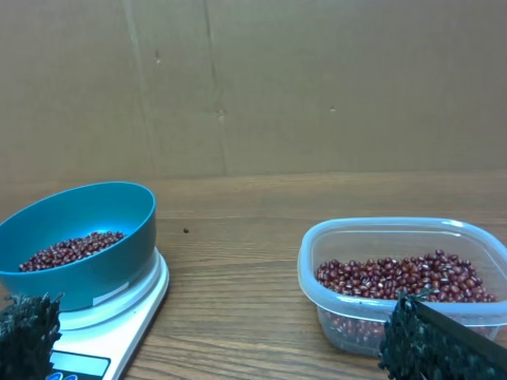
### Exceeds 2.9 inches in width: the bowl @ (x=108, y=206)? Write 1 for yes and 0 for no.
1

